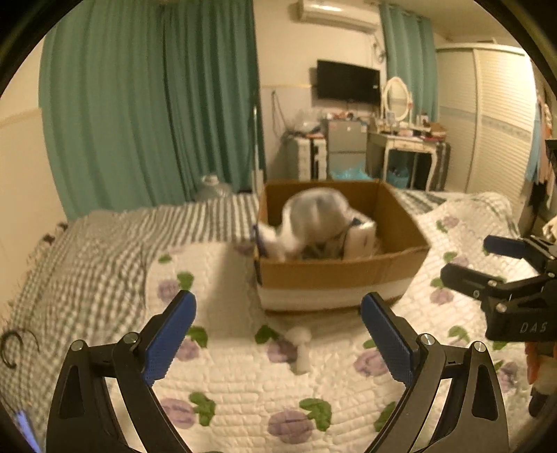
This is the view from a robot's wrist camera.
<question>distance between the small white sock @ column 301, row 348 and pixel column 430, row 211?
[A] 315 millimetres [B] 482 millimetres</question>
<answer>B</answer>
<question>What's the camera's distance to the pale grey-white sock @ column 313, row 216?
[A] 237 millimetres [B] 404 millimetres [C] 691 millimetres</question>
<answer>A</answer>
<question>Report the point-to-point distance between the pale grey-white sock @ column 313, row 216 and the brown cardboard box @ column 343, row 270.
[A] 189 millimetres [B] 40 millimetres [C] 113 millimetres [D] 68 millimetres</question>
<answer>D</answer>
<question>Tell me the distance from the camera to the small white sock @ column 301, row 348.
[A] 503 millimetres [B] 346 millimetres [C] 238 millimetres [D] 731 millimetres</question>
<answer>C</answer>
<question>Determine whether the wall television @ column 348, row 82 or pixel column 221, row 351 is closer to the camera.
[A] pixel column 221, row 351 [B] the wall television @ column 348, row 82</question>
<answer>A</answer>
